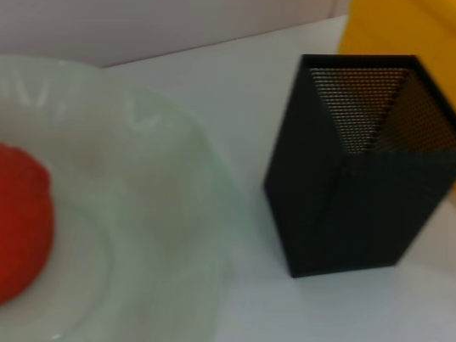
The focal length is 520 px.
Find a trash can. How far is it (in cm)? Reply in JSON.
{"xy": [333, 178], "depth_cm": 24.2}
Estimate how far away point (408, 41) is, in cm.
36.5
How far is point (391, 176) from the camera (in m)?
0.24
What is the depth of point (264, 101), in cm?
41.1
